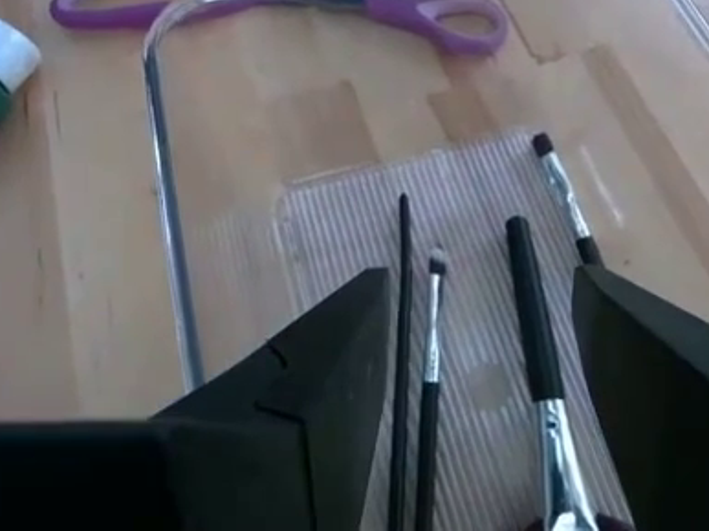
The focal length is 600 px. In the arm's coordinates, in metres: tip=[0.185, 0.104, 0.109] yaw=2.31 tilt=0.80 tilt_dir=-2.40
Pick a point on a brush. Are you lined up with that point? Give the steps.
Brush: pixel (431, 376)
Going straight down, the gripper lands at: (469, 393)
Offset right in the image ~ -0.014 m
Offset up in the image ~ 0.006 m
Image right, in the arm's axes = (cos(yaw), sin(yaw)) = (cos(2.31), sin(2.31)) = (-0.674, 0.739)
Image up, in the arm's axes = (-sin(yaw), cos(yaw)) = (-0.739, -0.674)
Move = offset right * image right + offset up * image up = -0.014 * (-0.674, 0.739) + 0.006 * (-0.739, -0.674) = (0.005, -0.014) m
Target = tip + move = (0.185, 0.104) + (0.005, -0.014) = (0.190, 0.090) m
Distance to move = sqrt(0.005**2 + (-0.014)**2) = 0.015 m
Lined up (within 0.02 m)? 0.015 < 0.02, so yes
